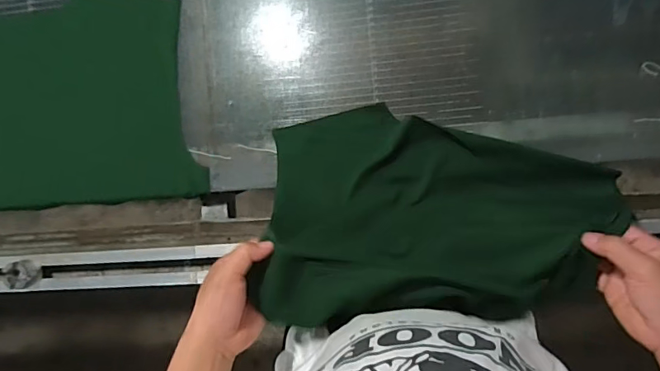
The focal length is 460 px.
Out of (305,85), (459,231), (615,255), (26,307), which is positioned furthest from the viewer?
(26,307)

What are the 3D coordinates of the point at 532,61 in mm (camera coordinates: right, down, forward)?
(252, -155, 573)

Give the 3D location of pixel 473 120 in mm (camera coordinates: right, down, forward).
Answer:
(182, -82, 585)

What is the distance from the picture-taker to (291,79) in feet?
2.039

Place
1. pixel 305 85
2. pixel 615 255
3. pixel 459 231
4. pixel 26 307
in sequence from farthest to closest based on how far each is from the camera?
pixel 26 307 → pixel 305 85 → pixel 459 231 → pixel 615 255

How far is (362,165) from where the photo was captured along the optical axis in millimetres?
586

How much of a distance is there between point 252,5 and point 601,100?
466 mm

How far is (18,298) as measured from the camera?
1.545 meters

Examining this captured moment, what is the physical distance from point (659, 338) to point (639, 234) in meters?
0.101

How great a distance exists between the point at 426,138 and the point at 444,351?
11.45 inches

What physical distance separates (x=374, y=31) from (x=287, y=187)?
0.232m

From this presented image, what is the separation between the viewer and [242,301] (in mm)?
464

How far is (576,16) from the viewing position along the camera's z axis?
1.856ft

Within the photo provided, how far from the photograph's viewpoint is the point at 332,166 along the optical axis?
594 millimetres

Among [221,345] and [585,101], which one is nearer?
[221,345]

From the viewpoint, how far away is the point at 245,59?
2.059 feet

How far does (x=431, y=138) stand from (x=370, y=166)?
84 millimetres

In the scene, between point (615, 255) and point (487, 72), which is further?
point (487, 72)

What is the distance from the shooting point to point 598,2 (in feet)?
1.853

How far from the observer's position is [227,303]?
0.454 m

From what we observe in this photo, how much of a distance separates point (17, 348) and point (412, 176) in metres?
1.650

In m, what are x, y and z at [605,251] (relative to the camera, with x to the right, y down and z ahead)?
(0.269, 0.065, 0.449)

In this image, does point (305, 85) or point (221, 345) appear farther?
point (305, 85)
